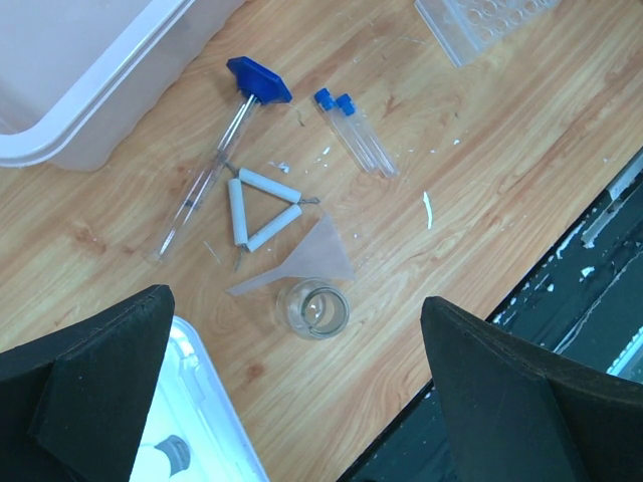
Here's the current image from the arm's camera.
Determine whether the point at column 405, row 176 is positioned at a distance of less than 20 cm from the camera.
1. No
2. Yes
1
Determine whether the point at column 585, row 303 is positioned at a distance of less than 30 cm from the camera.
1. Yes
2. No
2
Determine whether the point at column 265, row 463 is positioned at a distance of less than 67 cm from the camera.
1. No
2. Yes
2
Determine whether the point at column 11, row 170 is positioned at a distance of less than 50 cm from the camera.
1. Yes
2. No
1
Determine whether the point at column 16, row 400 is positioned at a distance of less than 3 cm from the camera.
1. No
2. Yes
1
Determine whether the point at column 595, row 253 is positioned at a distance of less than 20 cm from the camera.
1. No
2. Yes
1
